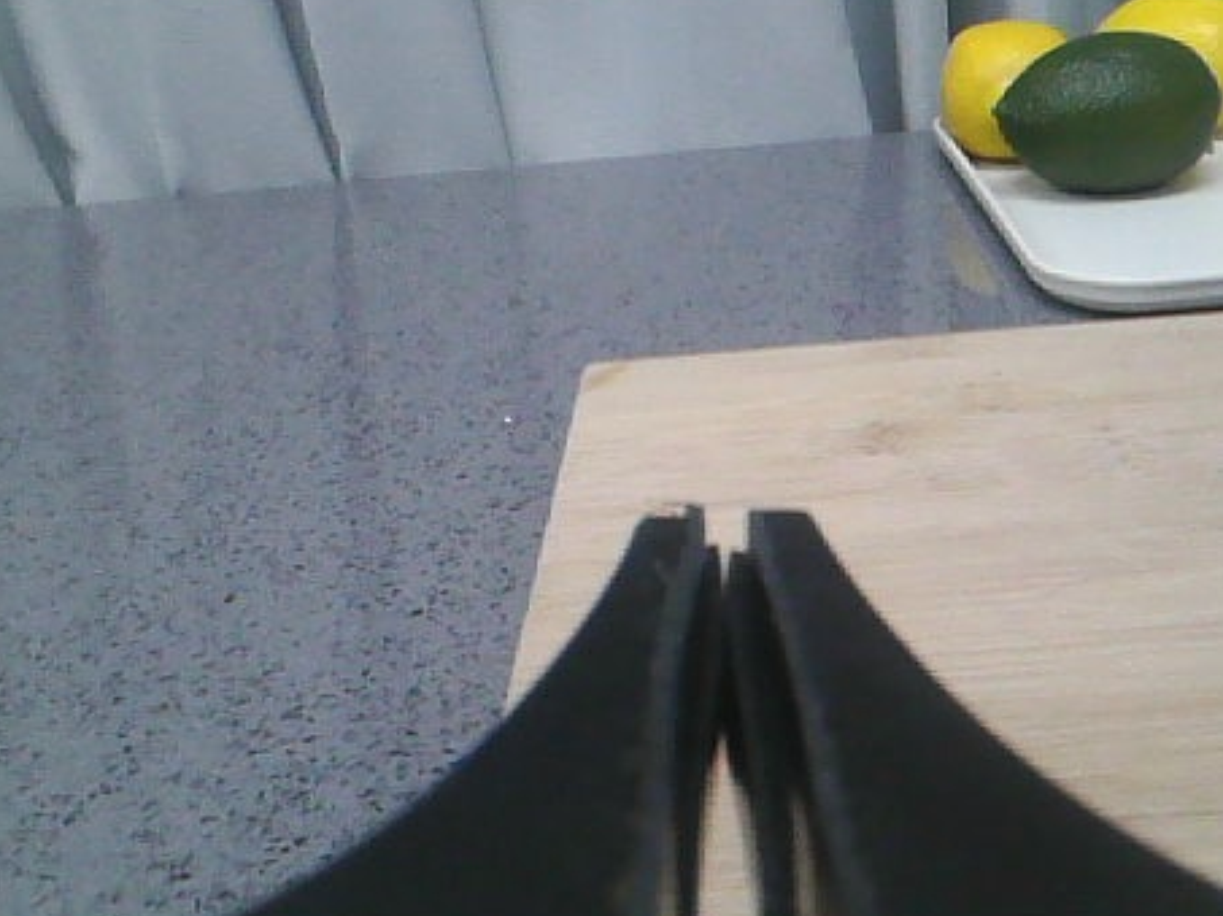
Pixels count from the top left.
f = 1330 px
Input: How wide is the dark green fruit, for grasping purposes? Roughly is fine.
Output: 78 mm
Input: How far does the dark green fruit lie from the point of view of this shot? Roughly is fine.
Output: 519 mm
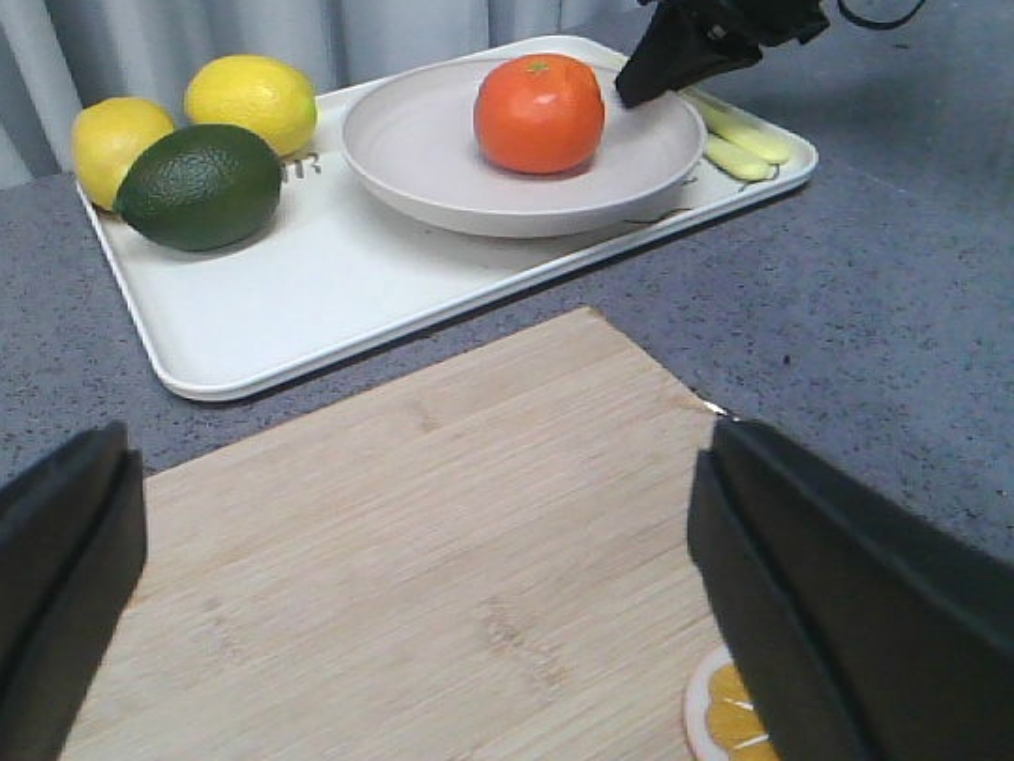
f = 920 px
Input: How wide is the orange at (539, 104), for grasping purposes? Roughly is fine.
Output: 72 mm
Input: How far does the plate at (410, 145) lie from the point of view of this shot? Roughly is fine.
Output: 594 mm
